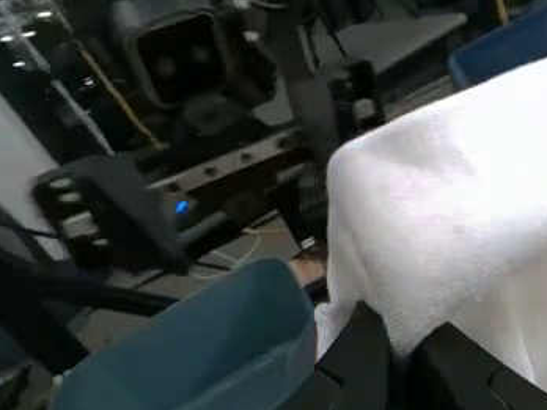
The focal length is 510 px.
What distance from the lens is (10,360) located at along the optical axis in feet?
6.352

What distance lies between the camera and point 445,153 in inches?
3.75

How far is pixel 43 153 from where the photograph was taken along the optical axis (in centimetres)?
334.1

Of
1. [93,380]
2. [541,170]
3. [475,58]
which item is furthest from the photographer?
[93,380]

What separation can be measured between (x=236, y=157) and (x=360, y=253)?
0.184 metres

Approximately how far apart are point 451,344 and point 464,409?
2.0cm

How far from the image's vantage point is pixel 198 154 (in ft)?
0.894

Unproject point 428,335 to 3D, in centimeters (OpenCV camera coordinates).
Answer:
(2.6, 2.2, 8.2)

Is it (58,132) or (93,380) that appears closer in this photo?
(93,380)

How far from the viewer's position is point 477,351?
7.4cm

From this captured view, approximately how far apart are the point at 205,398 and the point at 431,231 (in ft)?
1.819

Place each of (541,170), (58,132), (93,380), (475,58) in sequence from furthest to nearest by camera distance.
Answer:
(58,132) → (93,380) → (475,58) → (541,170)

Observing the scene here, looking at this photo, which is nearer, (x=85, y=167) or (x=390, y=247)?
(x=390, y=247)

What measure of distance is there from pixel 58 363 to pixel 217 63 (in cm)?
45.0

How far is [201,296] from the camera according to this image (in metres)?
0.564

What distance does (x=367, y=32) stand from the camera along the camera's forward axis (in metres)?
1.184

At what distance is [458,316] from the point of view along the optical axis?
8.8cm

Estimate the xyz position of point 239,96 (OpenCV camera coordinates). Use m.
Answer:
(-0.017, -0.058, 0.280)

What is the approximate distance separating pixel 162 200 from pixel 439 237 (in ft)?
0.649

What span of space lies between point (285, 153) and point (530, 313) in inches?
7.46

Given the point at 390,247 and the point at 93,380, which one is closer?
the point at 390,247

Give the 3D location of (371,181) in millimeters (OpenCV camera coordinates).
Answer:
(19, -5, 97)

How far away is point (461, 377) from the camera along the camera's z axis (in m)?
0.065
